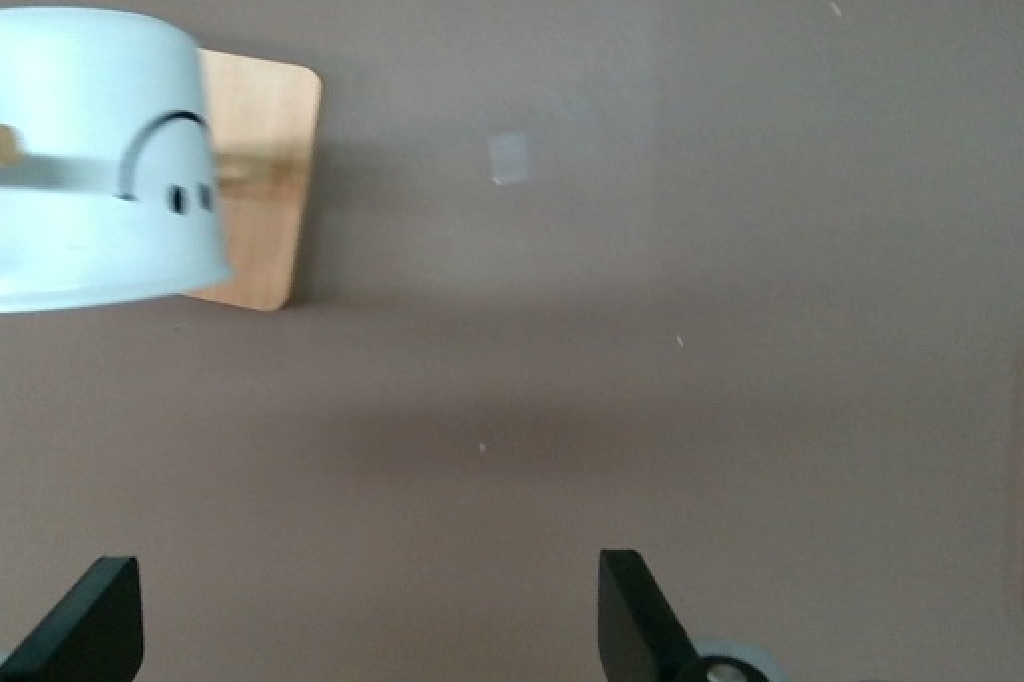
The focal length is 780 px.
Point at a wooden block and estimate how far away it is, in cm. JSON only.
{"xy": [264, 103], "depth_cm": 50.0}
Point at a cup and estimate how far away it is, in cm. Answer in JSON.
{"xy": [103, 217], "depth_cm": 23.3}
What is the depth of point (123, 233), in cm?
23.6
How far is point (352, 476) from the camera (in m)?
0.53
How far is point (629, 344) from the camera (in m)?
0.50
